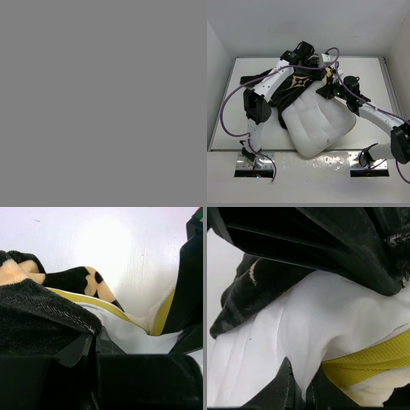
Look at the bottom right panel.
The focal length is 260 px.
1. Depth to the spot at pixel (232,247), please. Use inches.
I'd estimate 23.3 inches.
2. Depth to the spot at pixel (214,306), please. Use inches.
I'd estimate 20.9 inches.
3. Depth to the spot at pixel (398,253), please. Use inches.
I'd estimate 4.4 inches.
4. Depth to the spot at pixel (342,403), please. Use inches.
I'd estimate 3.2 inches.
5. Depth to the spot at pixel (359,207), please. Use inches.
I'd estimate 3.5 inches.
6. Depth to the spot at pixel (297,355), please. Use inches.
I'd estimate 4.9 inches.
